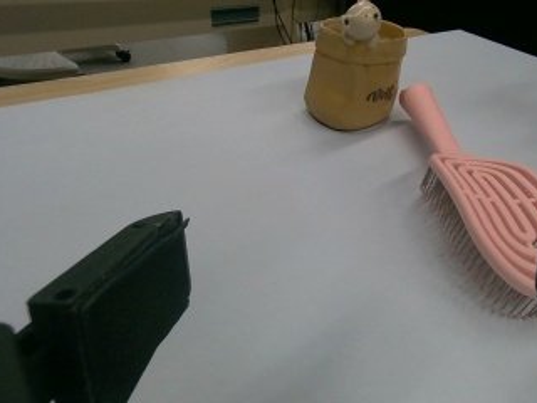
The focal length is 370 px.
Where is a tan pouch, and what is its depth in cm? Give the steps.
Pixel: (351, 86)
Edge pixels: (312, 65), (396, 82)
Size in pixels = sqrt((396 - 312)^2 + (82 - 65)^2) = 86 px
Real size ≈ 7.3 cm
Depth = focal length * real size / size in pixels = 370 * 7.3 / 86 = 31.4 cm
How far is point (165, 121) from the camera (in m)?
0.305
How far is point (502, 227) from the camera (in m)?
0.191
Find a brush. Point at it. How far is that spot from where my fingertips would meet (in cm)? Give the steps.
Where the fingertips would meet: pixel (355, 226), depth ≈ 11.4 cm
Brush: pixel (492, 200), depth ≈ 20.9 cm
Ahead = object depth - fingertip depth = 20.9 - 11.4 = 9.5 cm
Right of the fingertips ≈ 8.7 cm
Down from the fingertips ≈ -0.8 cm
Distance = sqrt(ahead^2 + right^2 + down^2) = sqrt(9.5^2 + 8.7^2 + (-0.8)^2) = 12.9 cm
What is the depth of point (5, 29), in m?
1.054
